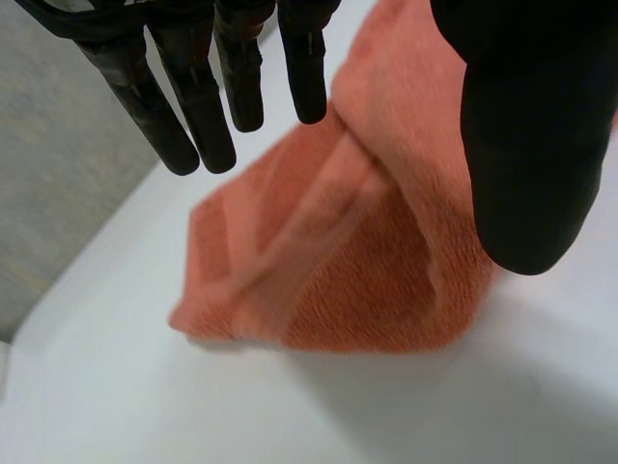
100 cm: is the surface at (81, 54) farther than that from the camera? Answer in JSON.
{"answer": false}

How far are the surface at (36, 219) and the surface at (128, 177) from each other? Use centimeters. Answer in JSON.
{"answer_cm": 13.4}

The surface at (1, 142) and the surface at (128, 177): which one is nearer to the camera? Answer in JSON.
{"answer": "surface at (1, 142)"}

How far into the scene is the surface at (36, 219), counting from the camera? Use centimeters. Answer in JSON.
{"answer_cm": 51.9}

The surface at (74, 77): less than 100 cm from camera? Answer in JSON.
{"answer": true}

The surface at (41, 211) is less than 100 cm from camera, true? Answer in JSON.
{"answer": true}

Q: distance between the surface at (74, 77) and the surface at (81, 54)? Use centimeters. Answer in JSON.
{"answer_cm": 3.1}

